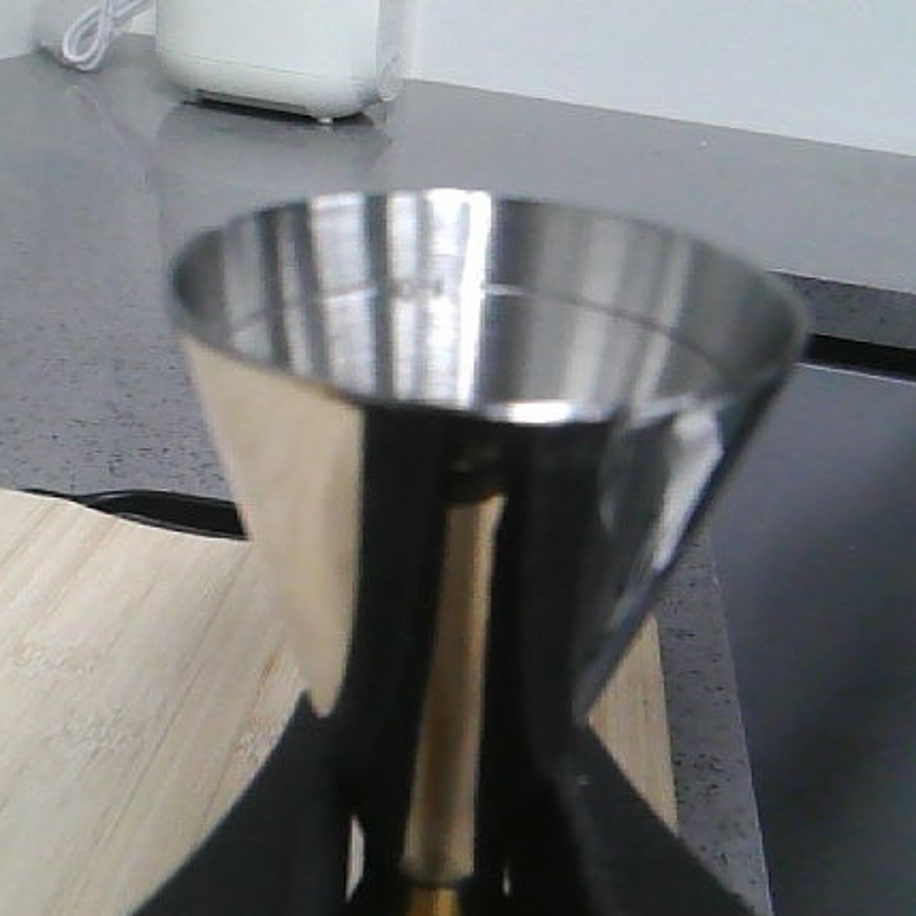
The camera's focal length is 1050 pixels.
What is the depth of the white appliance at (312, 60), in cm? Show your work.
Physical size ≈ 21.2 cm
Edge pixels: (163, 60), (400, 60)
Size in pixels = 400 − 163 = 237 px
Depth = focal length × physical size / size in pixels = 1050 × 21.2 / 237 = 93.9 cm
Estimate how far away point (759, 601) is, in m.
0.826
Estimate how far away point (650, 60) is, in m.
1.205
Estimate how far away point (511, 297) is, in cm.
11.3
